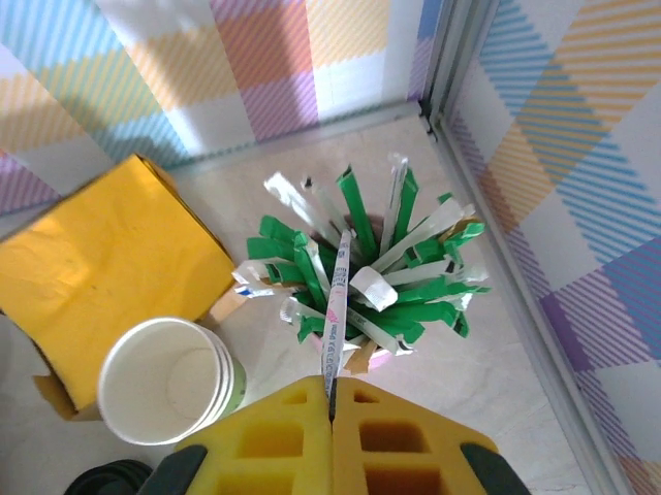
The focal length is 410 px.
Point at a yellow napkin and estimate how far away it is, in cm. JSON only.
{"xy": [118, 257], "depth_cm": 43.9}
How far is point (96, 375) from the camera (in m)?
0.391
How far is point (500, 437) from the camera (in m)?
0.393
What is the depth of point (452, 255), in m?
0.232
